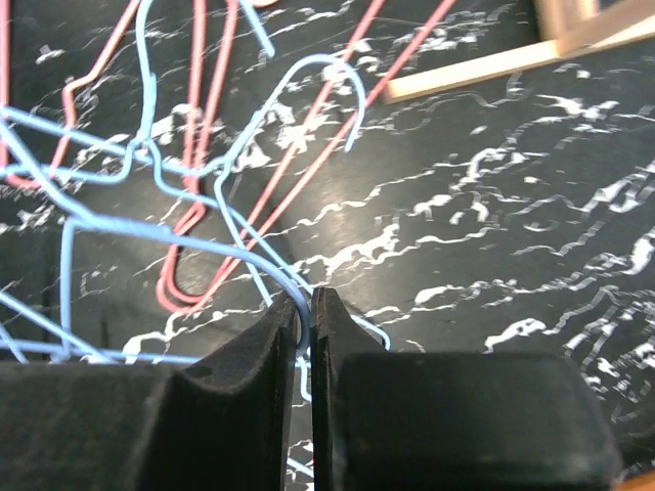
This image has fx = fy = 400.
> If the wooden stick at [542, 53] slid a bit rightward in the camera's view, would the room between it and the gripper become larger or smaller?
larger
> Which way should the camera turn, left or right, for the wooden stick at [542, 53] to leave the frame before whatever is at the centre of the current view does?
left
